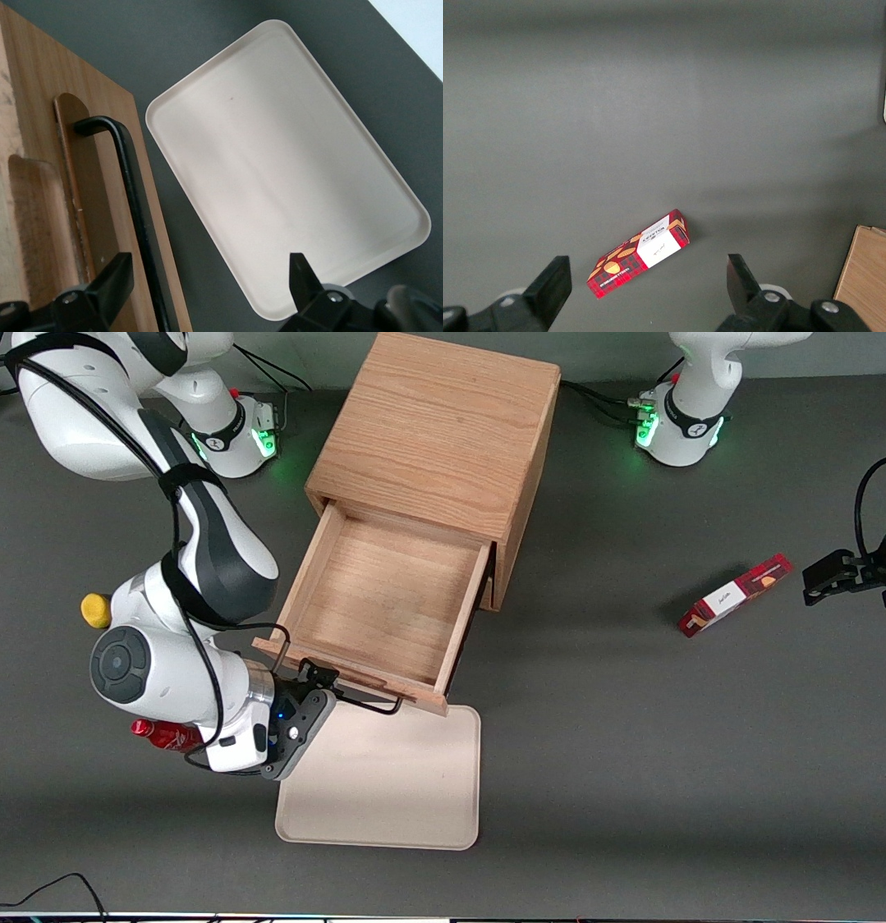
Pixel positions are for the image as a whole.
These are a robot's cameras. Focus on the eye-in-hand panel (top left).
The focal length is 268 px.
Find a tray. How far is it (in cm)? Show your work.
Position in the image: (276, 158)
Opposite edges: (202, 65), (355, 281)
Size in pixels = √((355 - 202)² + (281 - 65)²) = 265 px
Actual size ≈ 39.4 cm
Distance = focal length × actual size / size in pixels = 268 × 39.4 / 265 = 39.8 cm
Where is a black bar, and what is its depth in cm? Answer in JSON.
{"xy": [134, 207], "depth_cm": 15.5}
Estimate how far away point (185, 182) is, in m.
0.42
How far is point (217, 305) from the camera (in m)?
0.40
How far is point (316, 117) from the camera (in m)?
0.39
